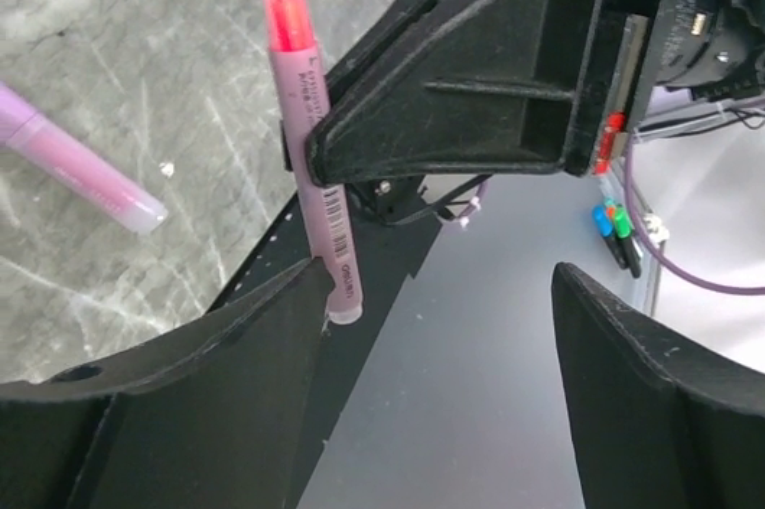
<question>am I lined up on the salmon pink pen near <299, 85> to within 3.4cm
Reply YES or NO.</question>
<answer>NO</answer>
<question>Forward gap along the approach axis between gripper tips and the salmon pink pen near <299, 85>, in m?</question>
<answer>0.017m</answer>
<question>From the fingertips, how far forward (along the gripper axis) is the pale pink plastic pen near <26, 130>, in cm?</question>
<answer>11.6cm</answer>
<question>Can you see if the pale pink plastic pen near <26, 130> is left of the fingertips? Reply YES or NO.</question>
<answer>YES</answer>
